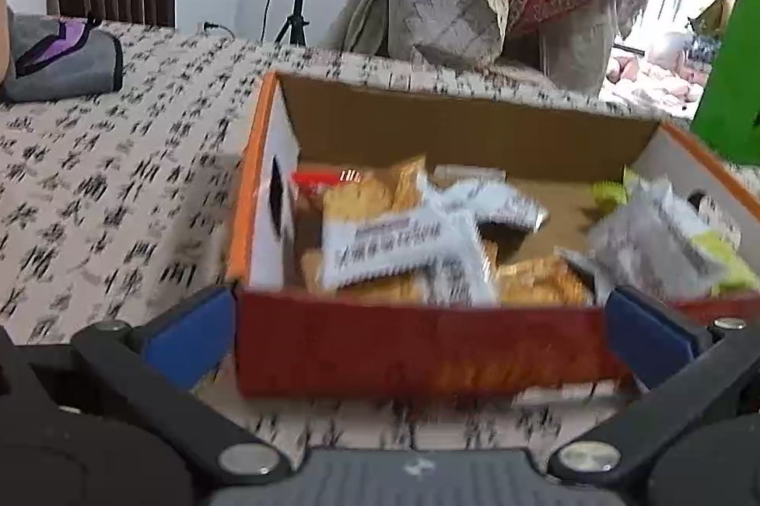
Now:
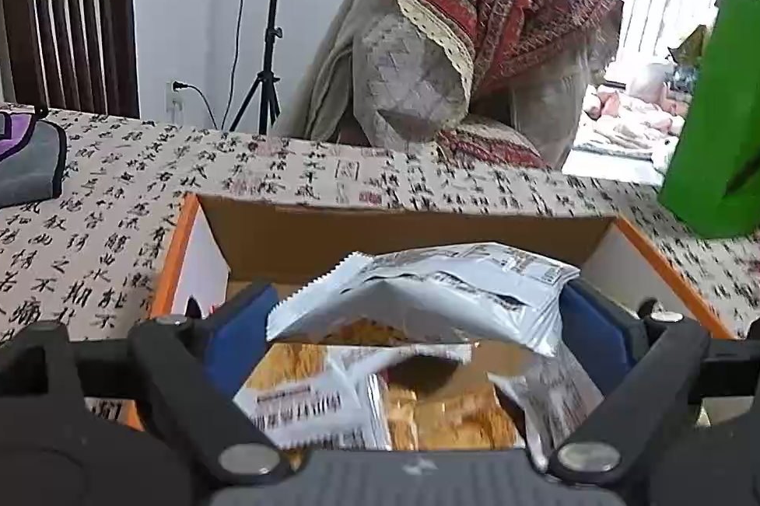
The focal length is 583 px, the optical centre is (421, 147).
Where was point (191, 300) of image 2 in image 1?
[275, 164]
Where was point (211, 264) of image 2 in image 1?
[285, 140]
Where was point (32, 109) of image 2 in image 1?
[84, 20]
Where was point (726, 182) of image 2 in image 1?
[755, 113]
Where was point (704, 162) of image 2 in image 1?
[734, 96]
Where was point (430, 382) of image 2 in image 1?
[499, 252]
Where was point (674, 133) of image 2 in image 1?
[691, 97]
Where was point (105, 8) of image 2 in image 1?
out of view
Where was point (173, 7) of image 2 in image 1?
out of view
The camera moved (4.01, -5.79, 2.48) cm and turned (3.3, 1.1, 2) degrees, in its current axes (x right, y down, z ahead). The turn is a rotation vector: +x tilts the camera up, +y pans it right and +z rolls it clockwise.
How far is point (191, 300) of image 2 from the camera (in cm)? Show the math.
In image 1: (275, 164)
Lens distortion: too large to triangulate
Depth by eye ~ 30.8 cm
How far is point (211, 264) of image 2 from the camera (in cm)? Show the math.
In image 1: (285, 140)
Lens distortion: too large to triangulate
Depth by eye ~ 36.2 cm
